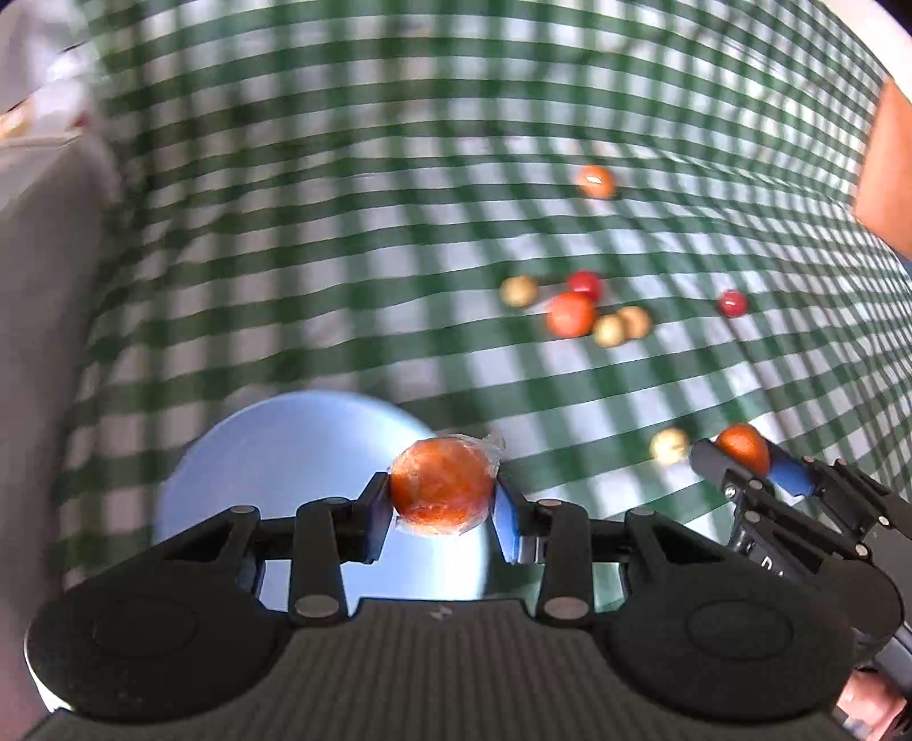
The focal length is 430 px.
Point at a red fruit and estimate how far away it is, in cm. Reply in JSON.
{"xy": [584, 281], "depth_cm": 34.0}
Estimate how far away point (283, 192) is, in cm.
38.3
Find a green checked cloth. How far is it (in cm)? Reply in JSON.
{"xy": [343, 173], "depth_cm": 40.0}
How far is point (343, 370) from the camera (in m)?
0.30
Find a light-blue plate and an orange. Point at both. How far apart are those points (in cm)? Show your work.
Light-blue plate: pixel (286, 451), depth ≈ 26.1 cm
Orange: pixel (571, 312), depth ≈ 32.4 cm
Gap across the image ≈ 22.7 cm
Depth gap = 32.4 - 26.1 = 6.3 cm
Straight-line distance = sqrt(gap across the image^2 + depth gap^2) = sqrt(22.7^2 + 6.3^2) = 23.6 cm
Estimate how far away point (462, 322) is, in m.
0.33
